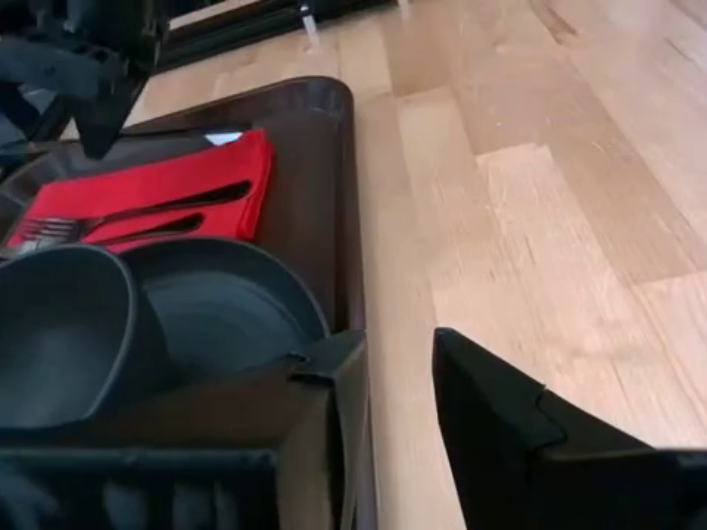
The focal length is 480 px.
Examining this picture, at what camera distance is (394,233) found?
310mm

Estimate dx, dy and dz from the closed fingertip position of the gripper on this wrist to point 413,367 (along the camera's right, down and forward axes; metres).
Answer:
(0.019, 0.033, 0.136)

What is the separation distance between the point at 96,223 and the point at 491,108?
13.20 inches

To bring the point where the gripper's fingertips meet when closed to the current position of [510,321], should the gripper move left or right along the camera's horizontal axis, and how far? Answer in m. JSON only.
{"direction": "right", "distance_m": 0.070}

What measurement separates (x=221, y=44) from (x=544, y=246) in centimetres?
49.2

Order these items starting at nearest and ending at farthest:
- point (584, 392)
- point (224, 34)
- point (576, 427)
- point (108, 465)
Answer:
point (108, 465) → point (576, 427) → point (584, 392) → point (224, 34)

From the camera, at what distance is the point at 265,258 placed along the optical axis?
0.28 meters

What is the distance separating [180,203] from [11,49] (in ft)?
0.49

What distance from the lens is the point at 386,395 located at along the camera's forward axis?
24.0 centimetres

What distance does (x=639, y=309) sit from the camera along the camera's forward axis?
0.23 m

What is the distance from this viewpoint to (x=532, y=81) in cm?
37.4

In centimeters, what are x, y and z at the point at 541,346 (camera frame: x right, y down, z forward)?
(9.3, 4.0, 23.3)

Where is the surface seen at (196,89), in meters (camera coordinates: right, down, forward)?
(-0.178, -0.200, 0.544)

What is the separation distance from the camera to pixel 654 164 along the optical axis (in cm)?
28.6

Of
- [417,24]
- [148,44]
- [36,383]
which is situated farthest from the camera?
[417,24]

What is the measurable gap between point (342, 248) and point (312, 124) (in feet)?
0.55

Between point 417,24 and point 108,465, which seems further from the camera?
point 417,24

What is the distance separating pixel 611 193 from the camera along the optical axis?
0.920 feet

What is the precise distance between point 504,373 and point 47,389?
0.887 ft

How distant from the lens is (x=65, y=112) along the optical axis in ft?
1.89

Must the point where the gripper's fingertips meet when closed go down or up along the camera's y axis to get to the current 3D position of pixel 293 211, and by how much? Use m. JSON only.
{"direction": "up", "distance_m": 0.059}

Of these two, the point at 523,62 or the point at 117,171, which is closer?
the point at 523,62

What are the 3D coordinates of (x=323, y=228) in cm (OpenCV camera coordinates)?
(-2.1, -2.5, 32.8)

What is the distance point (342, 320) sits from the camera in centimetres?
26.0

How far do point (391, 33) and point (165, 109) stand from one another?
10.24 inches

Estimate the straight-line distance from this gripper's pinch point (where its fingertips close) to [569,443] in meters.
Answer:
0.05

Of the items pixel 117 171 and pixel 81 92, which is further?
pixel 117 171
